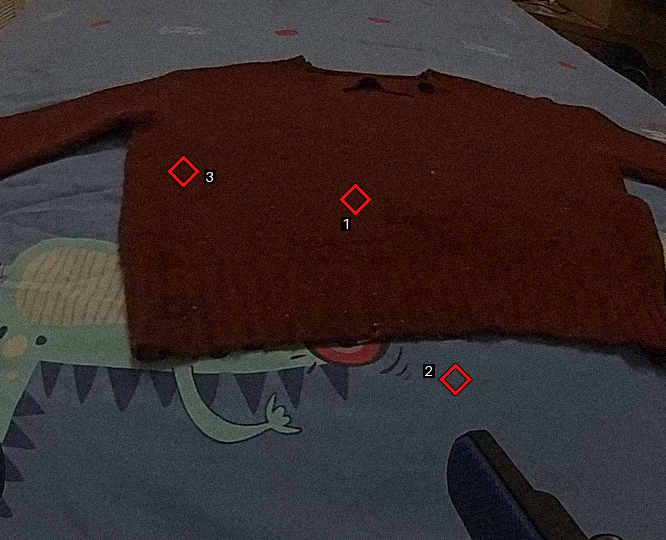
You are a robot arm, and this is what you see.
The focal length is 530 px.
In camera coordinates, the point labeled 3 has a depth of 41.7 centimeters.
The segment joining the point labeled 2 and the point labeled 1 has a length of 16.7 centimeters.
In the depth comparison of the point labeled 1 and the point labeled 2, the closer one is the point labeled 2.
